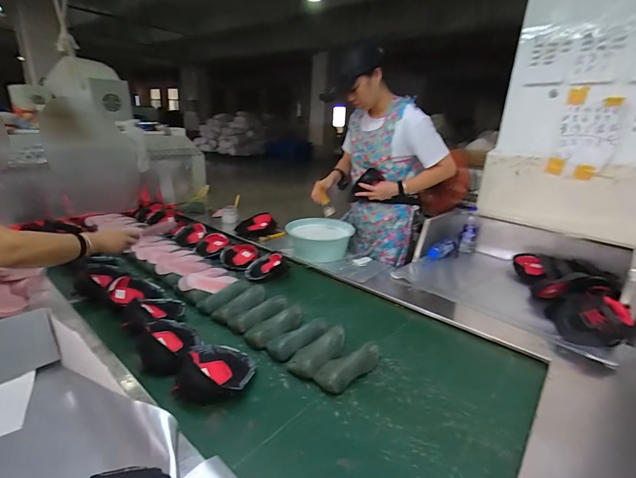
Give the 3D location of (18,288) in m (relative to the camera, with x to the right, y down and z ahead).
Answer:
(-0.936, 0.156, 1.048)

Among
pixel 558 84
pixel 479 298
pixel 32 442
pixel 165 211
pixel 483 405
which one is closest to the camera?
pixel 32 442

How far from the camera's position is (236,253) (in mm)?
1521

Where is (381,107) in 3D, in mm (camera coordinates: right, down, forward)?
(282, -580, 1479)

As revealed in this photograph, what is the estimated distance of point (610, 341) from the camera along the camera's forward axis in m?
0.99

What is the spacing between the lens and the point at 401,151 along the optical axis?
4.669ft

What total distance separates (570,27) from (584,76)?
21.0 centimetres

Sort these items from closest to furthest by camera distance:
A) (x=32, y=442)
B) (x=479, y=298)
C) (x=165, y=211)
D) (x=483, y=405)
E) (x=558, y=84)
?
(x=32, y=442) < (x=483, y=405) < (x=479, y=298) < (x=558, y=84) < (x=165, y=211)

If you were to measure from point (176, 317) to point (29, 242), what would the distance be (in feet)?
1.33

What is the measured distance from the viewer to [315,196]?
154.3 cm

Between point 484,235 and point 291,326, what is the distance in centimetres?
120.5

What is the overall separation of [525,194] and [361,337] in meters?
1.09

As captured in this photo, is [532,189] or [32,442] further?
[532,189]

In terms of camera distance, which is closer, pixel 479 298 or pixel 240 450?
pixel 240 450

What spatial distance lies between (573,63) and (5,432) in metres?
2.10

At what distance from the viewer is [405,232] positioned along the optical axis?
1.55m

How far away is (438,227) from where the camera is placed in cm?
153.3

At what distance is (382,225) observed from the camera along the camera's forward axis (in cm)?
154.6

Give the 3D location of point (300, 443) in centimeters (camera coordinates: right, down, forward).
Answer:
(-3.4, 40.9, 67.2)

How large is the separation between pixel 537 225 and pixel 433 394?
3.778 ft

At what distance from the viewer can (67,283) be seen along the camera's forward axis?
116.8 cm

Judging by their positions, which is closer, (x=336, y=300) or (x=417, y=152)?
(x=336, y=300)

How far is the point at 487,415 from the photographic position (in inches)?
30.08
